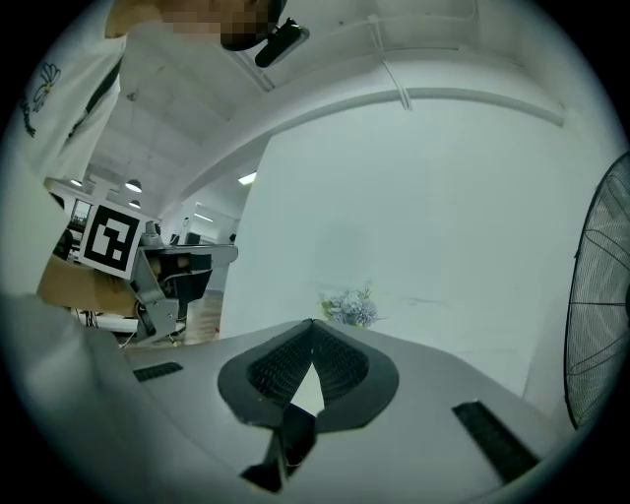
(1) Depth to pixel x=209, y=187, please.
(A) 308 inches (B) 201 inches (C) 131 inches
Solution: (C) 131 inches
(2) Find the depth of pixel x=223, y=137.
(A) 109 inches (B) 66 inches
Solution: (B) 66 inches
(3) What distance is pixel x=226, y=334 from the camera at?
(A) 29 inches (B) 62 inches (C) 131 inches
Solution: (A) 29 inches
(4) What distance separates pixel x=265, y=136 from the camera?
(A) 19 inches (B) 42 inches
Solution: (B) 42 inches
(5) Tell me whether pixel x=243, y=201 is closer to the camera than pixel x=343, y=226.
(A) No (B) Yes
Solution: (A) No
